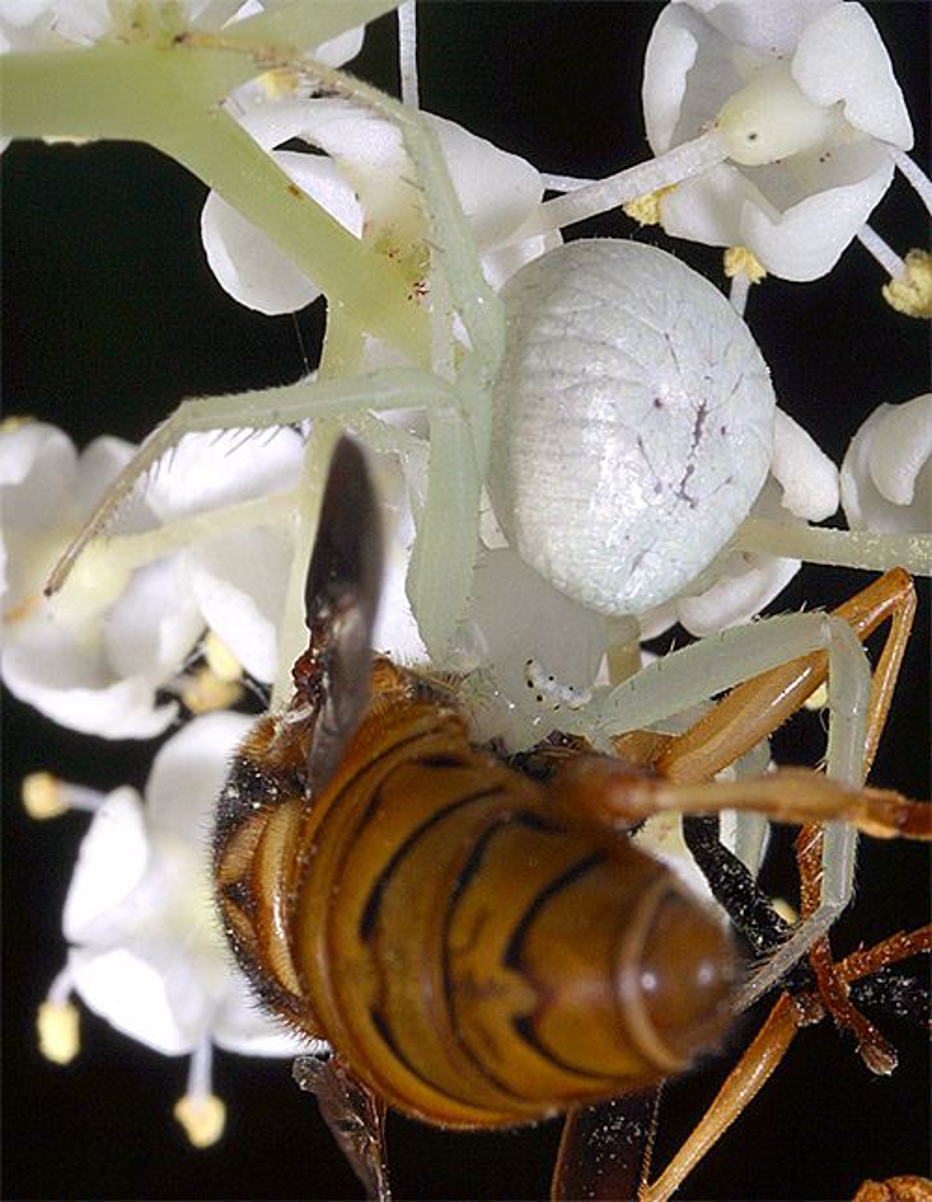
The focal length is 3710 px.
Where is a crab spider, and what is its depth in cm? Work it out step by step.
Pixel: (466, 472)
Edges: (220, 47), (862, 725)
Apparent span = √((862 − 220)² + (725 − 47)²) = 934 px
Actual span ≈ 1.3 cm
Distance from the camera = focal length × actual span ÷ apparent span = 3710 × 1.3 ÷ 934 = 5.2 cm
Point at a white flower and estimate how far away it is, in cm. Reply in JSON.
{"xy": [163, 923], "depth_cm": 6.2}
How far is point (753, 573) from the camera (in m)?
0.055
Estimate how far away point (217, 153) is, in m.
0.050
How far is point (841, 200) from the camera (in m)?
0.053
